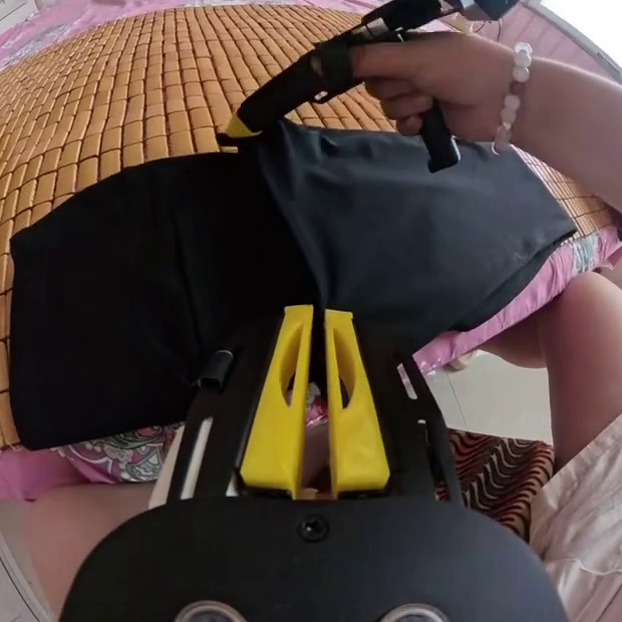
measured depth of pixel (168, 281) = 20.5cm.
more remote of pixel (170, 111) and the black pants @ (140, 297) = Pixel (170, 111).
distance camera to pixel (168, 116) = 27.9cm.
